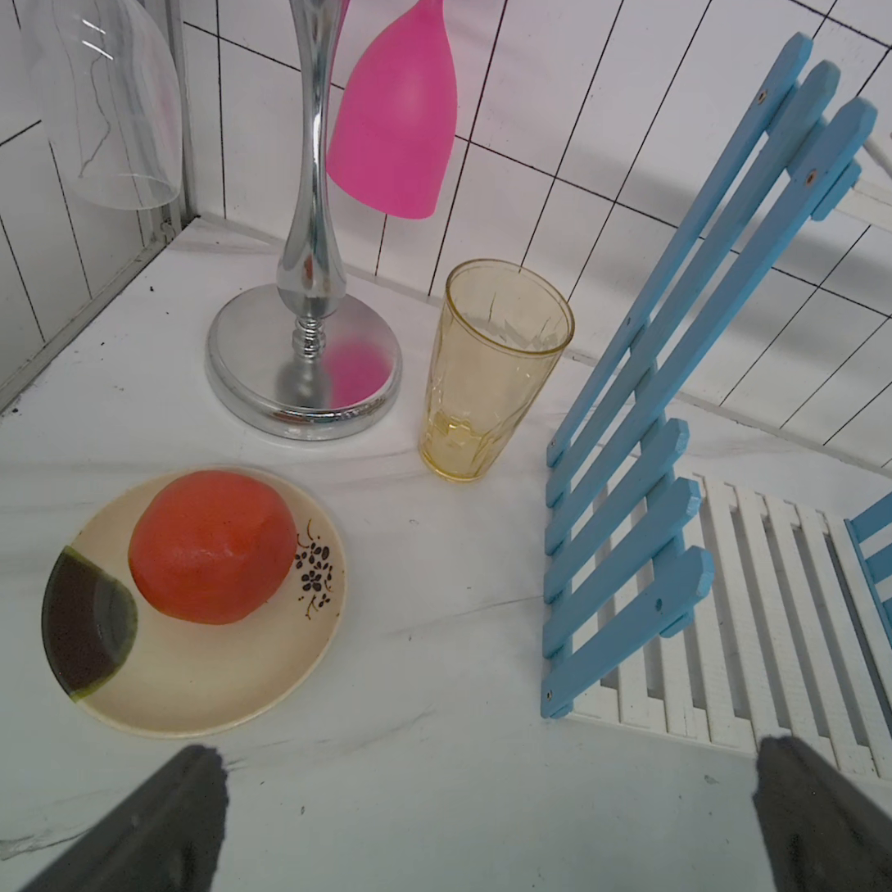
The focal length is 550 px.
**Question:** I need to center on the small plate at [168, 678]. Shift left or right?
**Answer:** Left, that's it.

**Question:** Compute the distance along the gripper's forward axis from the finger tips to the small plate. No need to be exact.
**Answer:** About 14 centimeters along the axis.

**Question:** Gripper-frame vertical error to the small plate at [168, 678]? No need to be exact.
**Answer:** Go 14 centimeters down.

